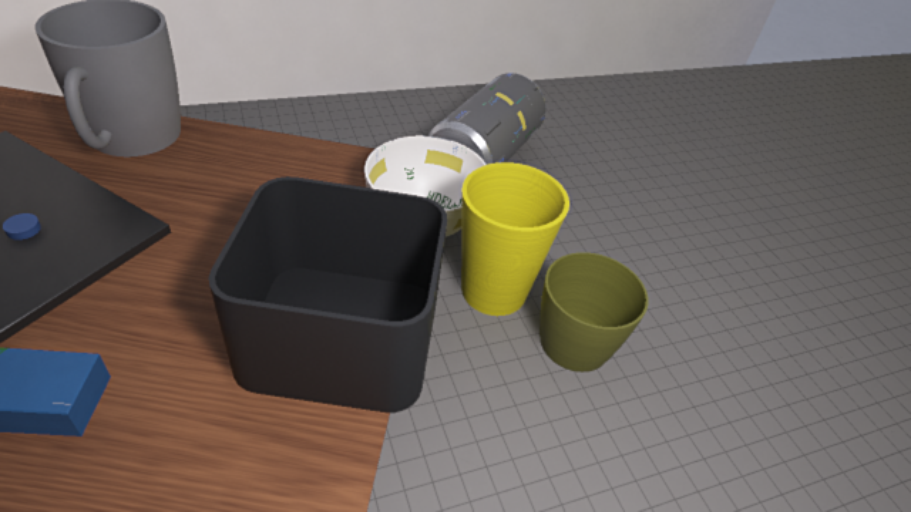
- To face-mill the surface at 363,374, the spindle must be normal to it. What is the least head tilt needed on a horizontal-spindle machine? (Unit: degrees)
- 0 deg
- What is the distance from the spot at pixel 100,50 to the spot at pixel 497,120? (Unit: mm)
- 312 mm
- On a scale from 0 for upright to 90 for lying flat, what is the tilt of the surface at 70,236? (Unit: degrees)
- 90 deg
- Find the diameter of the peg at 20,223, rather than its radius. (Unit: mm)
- 22 mm
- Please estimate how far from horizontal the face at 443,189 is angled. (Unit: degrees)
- 50 deg
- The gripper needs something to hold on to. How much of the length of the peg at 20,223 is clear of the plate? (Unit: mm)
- 6 mm
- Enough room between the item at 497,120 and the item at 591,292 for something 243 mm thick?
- no
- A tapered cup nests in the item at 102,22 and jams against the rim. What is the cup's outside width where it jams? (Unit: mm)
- 85 mm
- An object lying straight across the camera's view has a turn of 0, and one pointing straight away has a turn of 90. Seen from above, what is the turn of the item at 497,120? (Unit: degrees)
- 60 deg
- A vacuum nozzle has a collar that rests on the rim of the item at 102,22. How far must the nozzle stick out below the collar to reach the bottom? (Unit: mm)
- 101 mm
